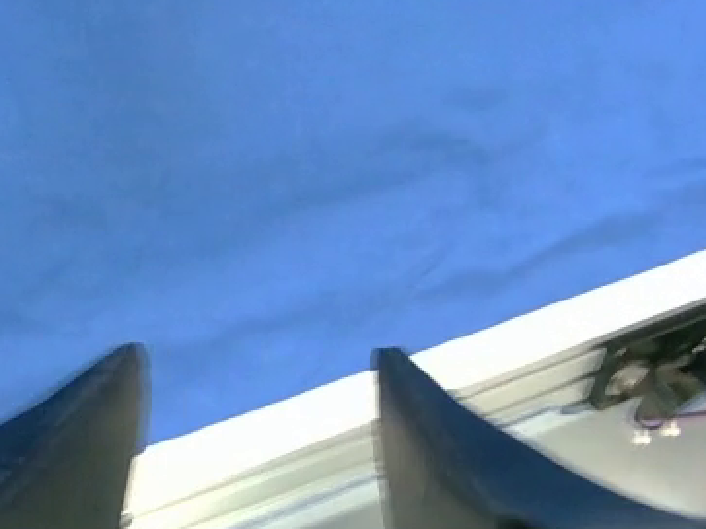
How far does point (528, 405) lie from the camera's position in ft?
1.67

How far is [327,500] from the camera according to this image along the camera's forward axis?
468 millimetres

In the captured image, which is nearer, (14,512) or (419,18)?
(14,512)

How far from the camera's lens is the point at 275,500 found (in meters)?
0.44

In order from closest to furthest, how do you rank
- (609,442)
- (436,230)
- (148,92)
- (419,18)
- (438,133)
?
(148,92) → (419,18) → (438,133) → (436,230) → (609,442)

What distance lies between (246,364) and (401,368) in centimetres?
22.5

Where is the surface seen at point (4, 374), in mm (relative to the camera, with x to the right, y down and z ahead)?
(-133, 42, 282)

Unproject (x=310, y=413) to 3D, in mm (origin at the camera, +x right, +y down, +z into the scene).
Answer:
(-23, 78, 399)

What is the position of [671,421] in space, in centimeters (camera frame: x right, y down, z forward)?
(25.2, 12.4, 62.6)

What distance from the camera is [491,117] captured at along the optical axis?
316mm

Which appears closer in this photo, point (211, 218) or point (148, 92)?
point (148, 92)

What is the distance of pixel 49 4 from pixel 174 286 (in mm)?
119

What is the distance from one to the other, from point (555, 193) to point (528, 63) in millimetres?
81

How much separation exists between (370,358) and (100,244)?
0.543 ft

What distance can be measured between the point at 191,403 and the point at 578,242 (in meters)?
0.21

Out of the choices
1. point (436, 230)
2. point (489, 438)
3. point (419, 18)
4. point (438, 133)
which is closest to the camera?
point (489, 438)

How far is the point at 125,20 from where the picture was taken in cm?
22.0

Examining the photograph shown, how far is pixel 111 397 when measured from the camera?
0.11 metres

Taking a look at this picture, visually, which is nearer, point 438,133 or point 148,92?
point 148,92

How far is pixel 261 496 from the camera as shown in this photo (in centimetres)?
43.3

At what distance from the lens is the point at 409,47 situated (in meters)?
0.28

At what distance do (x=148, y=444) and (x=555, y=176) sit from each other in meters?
0.23

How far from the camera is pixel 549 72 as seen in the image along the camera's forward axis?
316 millimetres
